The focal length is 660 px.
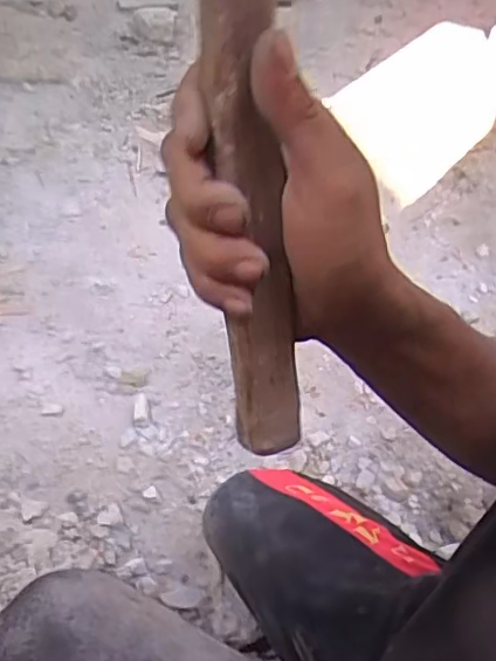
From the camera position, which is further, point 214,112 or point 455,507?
point 455,507

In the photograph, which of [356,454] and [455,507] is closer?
[455,507]

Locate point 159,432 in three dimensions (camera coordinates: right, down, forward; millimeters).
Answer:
(-131, 154, 983)

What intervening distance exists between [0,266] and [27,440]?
36.3 centimetres

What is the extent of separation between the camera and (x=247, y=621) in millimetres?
710

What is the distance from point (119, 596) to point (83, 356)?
709mm

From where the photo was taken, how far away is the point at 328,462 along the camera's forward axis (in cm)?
95.5

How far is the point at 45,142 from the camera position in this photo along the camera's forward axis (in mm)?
1469

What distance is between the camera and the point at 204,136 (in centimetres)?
27.6

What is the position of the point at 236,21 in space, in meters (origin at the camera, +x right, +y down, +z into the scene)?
(-0.004, -0.111, 0.258)

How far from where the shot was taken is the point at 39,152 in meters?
1.445

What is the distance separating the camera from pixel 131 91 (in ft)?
5.318

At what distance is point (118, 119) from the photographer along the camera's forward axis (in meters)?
1.534

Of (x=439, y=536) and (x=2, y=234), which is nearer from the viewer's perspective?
(x=439, y=536)

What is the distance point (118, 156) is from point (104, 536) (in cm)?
86.8

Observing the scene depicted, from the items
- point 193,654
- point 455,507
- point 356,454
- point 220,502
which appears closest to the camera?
point 193,654

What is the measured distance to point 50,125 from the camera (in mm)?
1498

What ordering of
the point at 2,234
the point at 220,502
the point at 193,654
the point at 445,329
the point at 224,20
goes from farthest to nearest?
the point at 2,234 > the point at 220,502 > the point at 193,654 > the point at 445,329 > the point at 224,20

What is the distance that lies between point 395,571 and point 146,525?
421mm

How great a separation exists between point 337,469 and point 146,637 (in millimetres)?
604

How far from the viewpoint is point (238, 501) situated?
713 millimetres

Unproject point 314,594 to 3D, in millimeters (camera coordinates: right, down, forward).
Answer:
(59, 237, 566)

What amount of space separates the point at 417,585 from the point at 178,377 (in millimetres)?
586
